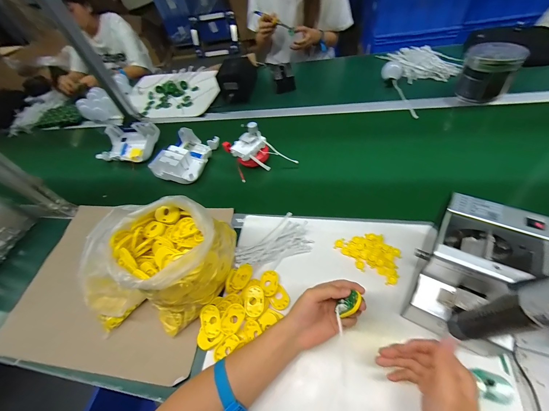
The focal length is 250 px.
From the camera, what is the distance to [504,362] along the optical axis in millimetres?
382

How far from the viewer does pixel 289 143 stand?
0.847 meters

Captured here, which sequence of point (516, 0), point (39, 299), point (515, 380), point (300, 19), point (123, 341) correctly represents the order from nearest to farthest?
point (515, 380)
point (39, 299)
point (123, 341)
point (300, 19)
point (516, 0)

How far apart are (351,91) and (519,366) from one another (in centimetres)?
116.3

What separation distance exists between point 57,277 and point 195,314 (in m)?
0.510

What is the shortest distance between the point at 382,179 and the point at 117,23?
4.881 ft

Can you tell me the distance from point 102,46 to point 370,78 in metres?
1.452

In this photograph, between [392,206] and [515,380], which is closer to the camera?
[515,380]

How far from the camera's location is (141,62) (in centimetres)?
147.3

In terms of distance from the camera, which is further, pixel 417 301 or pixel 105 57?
pixel 105 57

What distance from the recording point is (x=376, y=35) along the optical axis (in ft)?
5.878

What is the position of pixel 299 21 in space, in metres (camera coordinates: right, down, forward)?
(0.106, -0.794, 1.091)

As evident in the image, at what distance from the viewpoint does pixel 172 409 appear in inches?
14.03

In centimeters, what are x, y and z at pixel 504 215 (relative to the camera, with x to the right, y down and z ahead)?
(32.8, 1.4, 36.1)

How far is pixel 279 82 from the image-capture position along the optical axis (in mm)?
900

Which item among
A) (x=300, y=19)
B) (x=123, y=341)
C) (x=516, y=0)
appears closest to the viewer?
(x=123, y=341)

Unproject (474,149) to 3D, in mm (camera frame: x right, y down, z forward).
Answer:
(625, -177, 792)

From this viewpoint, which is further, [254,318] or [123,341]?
[123,341]

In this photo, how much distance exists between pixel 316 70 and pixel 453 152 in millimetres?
724

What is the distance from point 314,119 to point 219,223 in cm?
48.7

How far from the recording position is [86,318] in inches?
31.40

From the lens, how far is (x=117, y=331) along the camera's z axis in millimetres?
852

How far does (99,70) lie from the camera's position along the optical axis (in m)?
0.876
